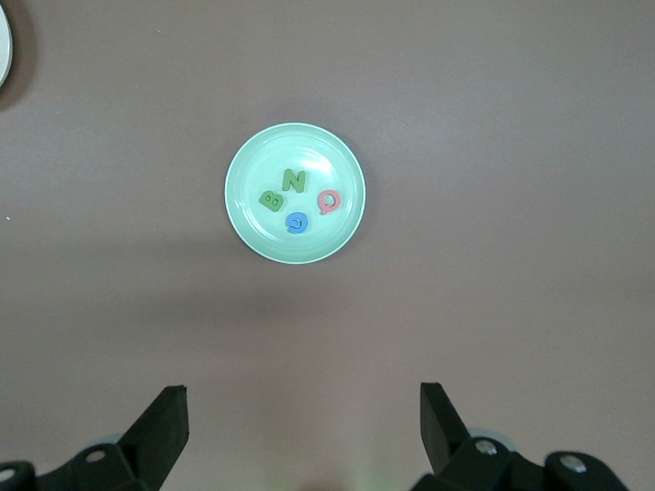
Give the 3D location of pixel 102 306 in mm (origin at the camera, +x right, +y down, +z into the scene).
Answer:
(-351, 92, 607)

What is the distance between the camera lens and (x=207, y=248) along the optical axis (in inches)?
23.37

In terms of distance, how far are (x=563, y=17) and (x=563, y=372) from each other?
533 mm

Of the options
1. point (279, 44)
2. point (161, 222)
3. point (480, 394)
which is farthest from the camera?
point (480, 394)

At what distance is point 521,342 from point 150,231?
1.963ft

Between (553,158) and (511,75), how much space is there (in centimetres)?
13.5

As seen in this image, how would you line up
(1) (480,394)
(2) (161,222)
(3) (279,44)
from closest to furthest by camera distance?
(3) (279,44)
(2) (161,222)
(1) (480,394)

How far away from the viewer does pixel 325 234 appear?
0.59 meters

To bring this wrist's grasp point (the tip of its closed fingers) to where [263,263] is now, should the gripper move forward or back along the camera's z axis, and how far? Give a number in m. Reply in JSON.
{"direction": "forward", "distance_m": 0.435}

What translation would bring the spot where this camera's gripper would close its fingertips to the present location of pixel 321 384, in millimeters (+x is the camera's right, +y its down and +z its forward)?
(-2, 160, 469)

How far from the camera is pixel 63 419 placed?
638 mm

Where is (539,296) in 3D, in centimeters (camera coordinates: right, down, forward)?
(32.7, 7.6, 61.3)

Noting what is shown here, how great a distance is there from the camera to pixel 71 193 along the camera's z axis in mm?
577

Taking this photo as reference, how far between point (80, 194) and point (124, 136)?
0.11m

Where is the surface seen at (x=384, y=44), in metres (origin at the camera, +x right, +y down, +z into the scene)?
(0.076, -0.283, 0.549)

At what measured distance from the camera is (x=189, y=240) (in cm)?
59.1

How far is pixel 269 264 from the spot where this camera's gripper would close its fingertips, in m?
0.44

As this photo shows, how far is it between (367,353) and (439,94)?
402 mm

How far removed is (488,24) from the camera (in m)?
0.55

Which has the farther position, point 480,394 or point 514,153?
point 480,394

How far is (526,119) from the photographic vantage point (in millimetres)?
568

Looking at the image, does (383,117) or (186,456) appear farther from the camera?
(186,456)

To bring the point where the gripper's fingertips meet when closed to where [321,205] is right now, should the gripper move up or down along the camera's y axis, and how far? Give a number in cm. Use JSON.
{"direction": "up", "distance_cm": 12.1}

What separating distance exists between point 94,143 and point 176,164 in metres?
0.12

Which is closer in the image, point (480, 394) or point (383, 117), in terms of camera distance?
point (383, 117)

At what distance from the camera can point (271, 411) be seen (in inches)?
25.20

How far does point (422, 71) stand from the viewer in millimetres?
555
